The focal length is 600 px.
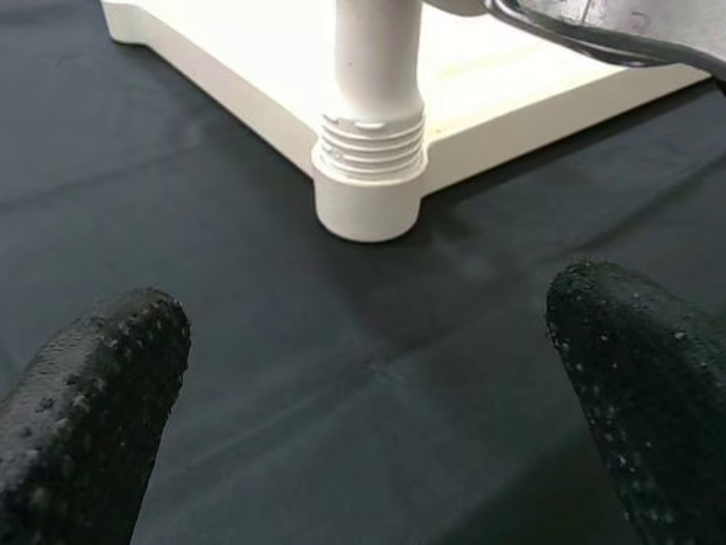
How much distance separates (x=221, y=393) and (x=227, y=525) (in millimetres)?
48

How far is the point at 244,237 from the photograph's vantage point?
0.906 ft

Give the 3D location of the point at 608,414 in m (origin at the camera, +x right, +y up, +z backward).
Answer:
(0.035, -0.020, -0.088)

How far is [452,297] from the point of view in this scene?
0.825ft

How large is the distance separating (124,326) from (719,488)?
0.075 m

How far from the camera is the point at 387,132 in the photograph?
0.817 ft

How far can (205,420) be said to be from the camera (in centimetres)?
19.9

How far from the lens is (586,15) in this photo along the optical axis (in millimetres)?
153

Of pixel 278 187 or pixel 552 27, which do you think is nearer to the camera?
pixel 552 27

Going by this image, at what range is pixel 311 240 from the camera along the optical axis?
276mm

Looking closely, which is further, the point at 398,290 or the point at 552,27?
the point at 398,290

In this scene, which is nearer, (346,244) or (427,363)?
(427,363)

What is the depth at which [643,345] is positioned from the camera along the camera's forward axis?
0.081 m

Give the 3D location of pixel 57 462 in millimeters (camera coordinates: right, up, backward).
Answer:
(-32, -20, -61)

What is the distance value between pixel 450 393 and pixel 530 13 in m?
0.125

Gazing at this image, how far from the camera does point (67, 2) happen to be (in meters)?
0.543

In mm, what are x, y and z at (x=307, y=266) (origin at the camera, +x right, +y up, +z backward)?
(-25, 3, -262)

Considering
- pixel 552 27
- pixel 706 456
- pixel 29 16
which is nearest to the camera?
pixel 706 456

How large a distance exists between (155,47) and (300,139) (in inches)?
8.08

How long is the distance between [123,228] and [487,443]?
0.624 ft

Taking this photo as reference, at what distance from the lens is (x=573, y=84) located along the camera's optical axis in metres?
0.342

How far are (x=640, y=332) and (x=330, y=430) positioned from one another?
5.26 inches

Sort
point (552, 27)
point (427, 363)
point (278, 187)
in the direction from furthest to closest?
point (278, 187), point (427, 363), point (552, 27)
